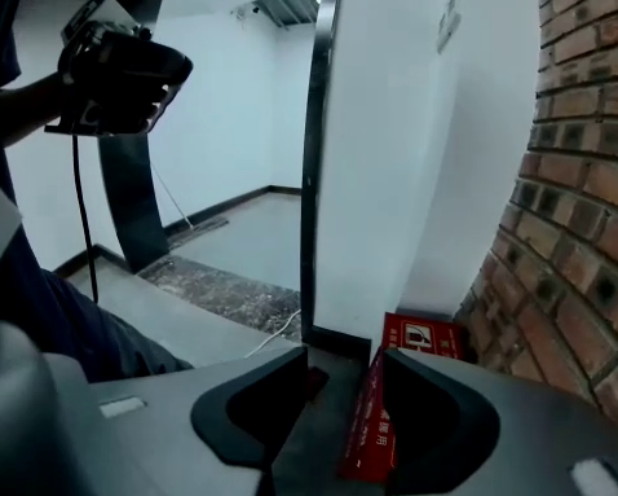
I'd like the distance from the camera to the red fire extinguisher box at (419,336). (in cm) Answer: 38.9 centimetres
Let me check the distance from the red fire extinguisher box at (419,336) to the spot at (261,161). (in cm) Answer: 388.3 centimetres
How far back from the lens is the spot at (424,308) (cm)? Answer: 48.3 centimetres
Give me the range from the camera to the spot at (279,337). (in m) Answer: 1.063 metres
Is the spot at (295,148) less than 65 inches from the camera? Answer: no
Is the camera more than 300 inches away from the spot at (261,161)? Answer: no
